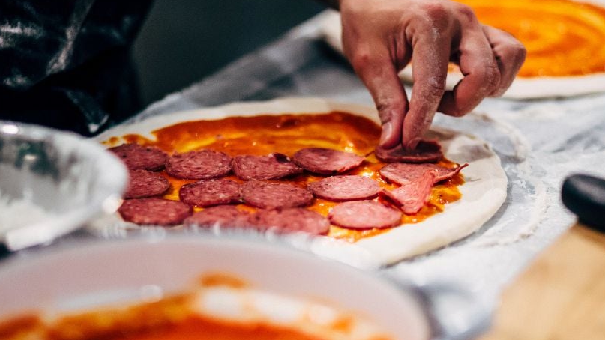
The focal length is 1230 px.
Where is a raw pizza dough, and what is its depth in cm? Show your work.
Position in the image: (395, 238)
Edges: (100, 134), (503, 202)
Apparent size = √((503 - 100)² + (202 - 134)²) = 409 px
True size ≈ 32.0 cm
Distance = focal length × true size / apparent size = 1230 × 32.0 / 409 = 96.2 cm
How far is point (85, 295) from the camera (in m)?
0.669
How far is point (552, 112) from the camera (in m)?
1.177
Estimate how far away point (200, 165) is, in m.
1.008
